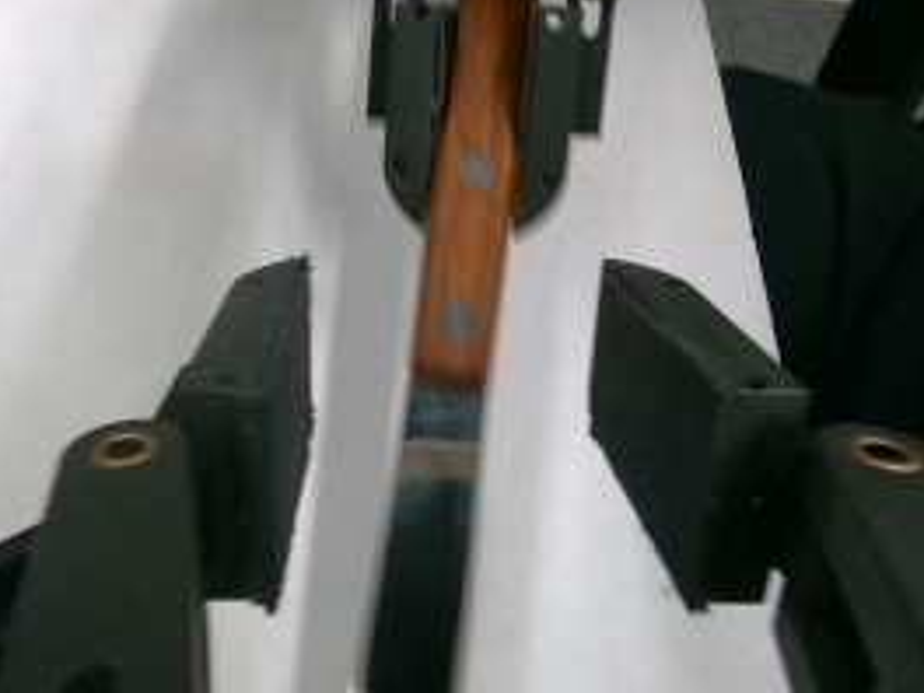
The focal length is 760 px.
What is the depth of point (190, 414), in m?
0.065
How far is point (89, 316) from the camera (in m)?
0.166
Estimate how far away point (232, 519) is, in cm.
6.7
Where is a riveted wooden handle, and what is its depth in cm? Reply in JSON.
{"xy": [474, 183], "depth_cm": 12.9}
